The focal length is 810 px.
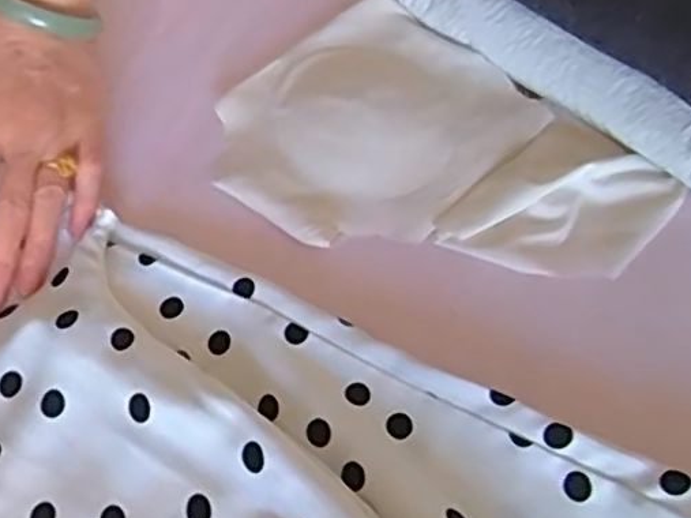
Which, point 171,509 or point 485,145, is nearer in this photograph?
point 171,509

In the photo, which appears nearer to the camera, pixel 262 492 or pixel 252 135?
pixel 262 492

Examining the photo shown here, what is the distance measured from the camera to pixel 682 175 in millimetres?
441

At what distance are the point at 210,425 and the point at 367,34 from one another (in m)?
0.264

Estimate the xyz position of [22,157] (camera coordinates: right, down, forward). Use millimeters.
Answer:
(-173, -54, 425)

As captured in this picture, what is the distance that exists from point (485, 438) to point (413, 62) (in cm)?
23.5

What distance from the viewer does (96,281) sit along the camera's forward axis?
0.418 metres

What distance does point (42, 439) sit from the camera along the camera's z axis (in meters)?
0.376

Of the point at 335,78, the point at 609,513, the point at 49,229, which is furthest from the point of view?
the point at 335,78

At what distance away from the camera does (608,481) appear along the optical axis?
1.168ft

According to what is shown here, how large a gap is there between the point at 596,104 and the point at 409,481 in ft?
0.762

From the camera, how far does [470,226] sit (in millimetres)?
426

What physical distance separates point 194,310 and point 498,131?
19.6 cm

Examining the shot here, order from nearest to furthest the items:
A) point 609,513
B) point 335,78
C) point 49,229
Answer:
point 609,513 → point 49,229 → point 335,78

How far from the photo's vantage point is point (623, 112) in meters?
0.449

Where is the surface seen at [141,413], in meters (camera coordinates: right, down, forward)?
(-0.092, 0.068, 0.374)

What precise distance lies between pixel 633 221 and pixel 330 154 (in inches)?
6.49

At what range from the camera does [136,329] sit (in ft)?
1.306

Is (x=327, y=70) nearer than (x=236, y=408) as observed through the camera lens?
No

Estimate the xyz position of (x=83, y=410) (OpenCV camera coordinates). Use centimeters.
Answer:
(-11.9, 6.8, 37.9)

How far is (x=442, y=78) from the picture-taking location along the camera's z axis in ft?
1.596

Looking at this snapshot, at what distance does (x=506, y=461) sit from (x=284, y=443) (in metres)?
0.095

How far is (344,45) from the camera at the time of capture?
0.497 m
